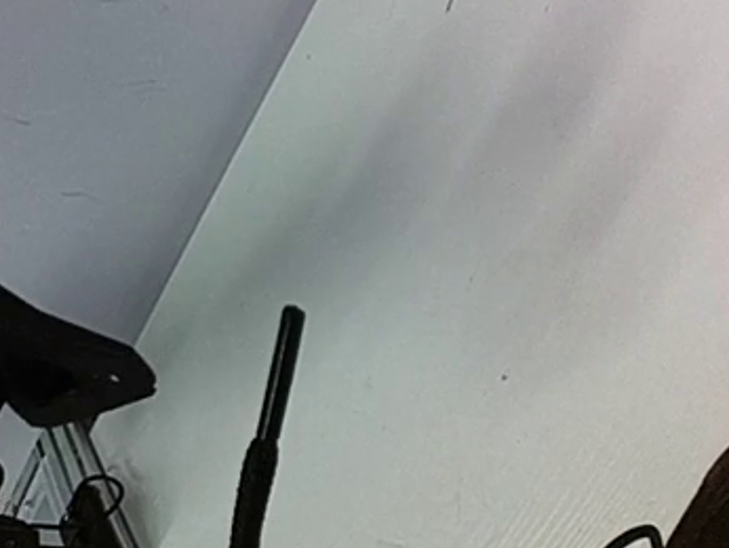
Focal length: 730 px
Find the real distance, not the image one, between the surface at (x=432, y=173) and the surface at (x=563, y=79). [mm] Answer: That's roughly 105 millimeters.
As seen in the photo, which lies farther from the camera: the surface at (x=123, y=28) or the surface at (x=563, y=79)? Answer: The farther one is the surface at (x=123, y=28).
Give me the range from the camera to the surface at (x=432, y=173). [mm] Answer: 462 millimeters or so.
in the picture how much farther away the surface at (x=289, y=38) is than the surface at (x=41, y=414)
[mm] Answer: 420 millimeters, approximately.
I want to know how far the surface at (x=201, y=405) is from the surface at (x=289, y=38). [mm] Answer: Somewhere around 328 millimeters.
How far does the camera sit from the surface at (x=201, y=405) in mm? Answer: I'd say 572 millimeters.
